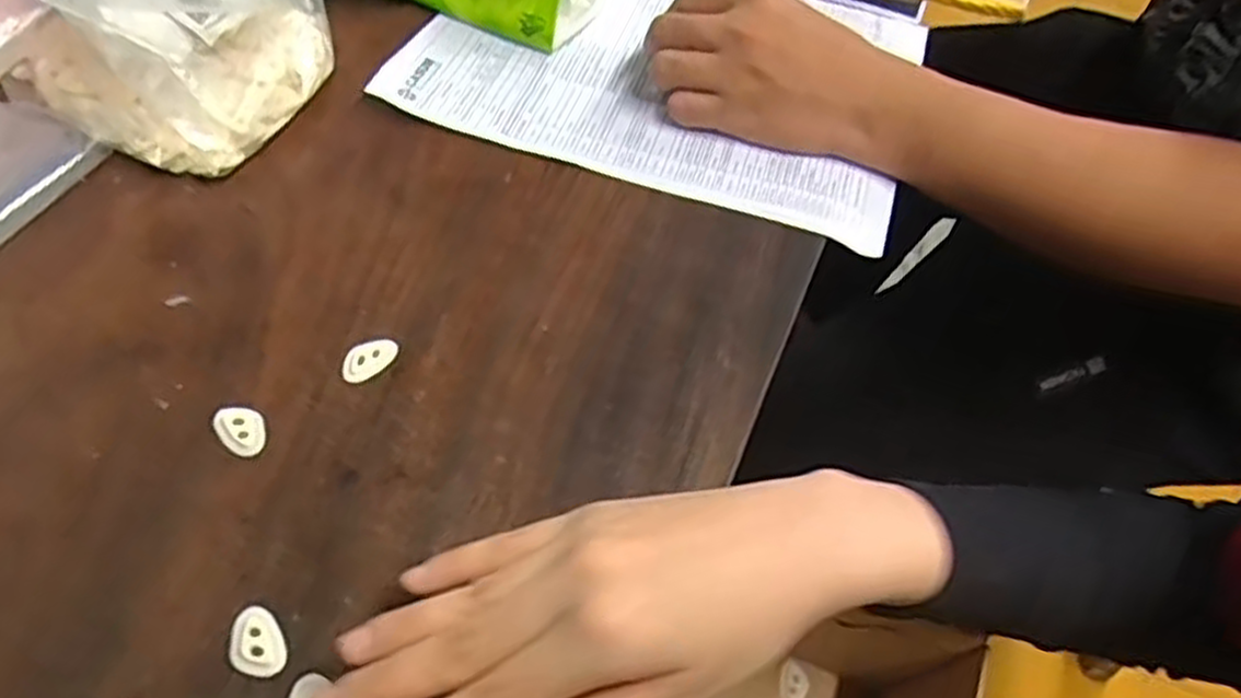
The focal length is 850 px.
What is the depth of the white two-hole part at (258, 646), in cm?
30.6
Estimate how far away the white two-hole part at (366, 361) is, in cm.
37.9
